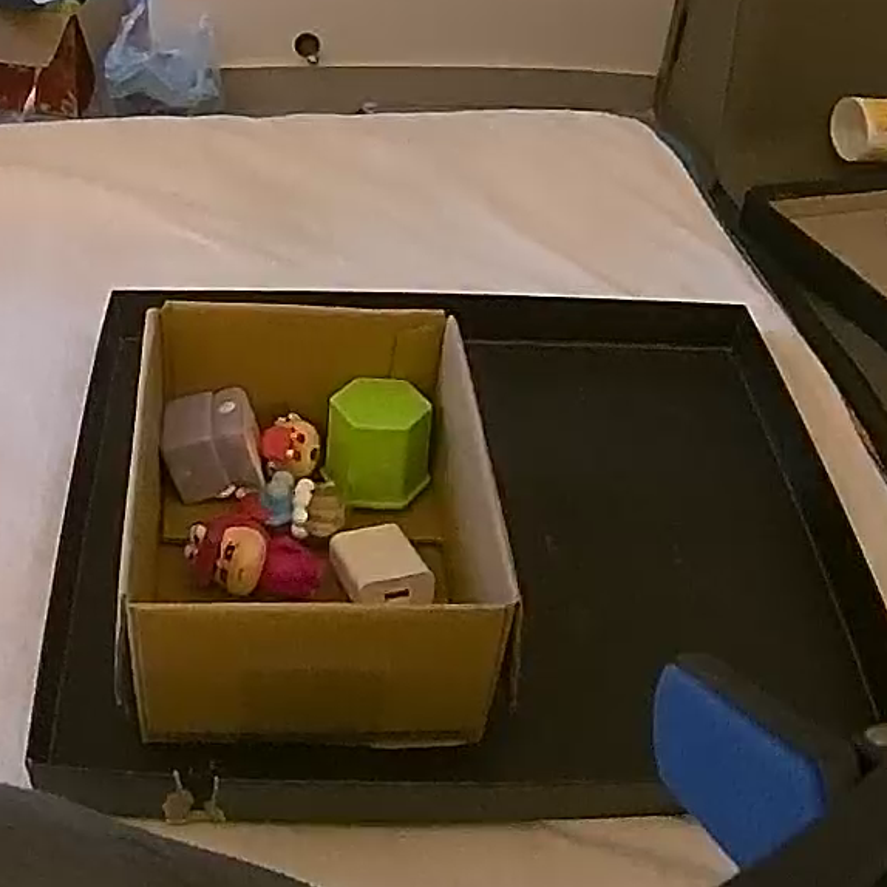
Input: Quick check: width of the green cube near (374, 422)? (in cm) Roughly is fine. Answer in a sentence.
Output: The real width of the green cube near (374, 422) is roughly 5 centimetres.
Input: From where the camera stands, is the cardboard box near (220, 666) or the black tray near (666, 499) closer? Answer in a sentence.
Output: For the cardboard box near (220, 666) versus the black tray near (666, 499), closer to the camera is the cardboard box.
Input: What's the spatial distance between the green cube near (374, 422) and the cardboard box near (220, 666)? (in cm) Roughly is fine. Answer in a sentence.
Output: The 3D distance between the green cube near (374, 422) and the cardboard box near (220, 666) comes to 17 centimetres.
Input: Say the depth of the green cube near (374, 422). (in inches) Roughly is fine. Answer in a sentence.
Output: The camera is separated from the green cube near (374, 422) by 23 inches.
